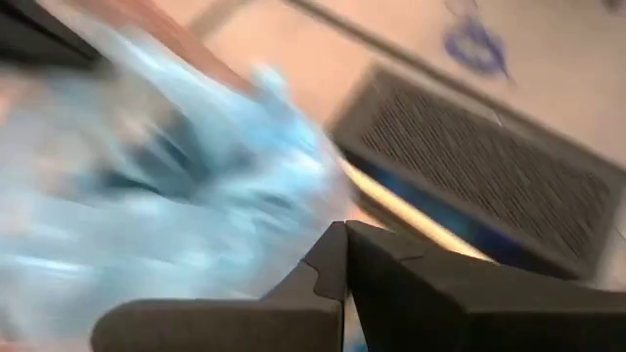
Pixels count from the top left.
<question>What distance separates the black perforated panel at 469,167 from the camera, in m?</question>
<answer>~0.663 m.</answer>
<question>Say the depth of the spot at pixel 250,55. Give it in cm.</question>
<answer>~152.3 cm.</answer>
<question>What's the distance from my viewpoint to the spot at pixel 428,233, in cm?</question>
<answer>~40.7 cm.</answer>
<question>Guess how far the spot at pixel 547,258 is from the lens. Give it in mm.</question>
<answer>~587 mm.</answer>
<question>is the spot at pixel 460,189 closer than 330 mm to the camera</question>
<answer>No.</answer>
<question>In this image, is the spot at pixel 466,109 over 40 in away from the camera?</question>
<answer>No.</answer>
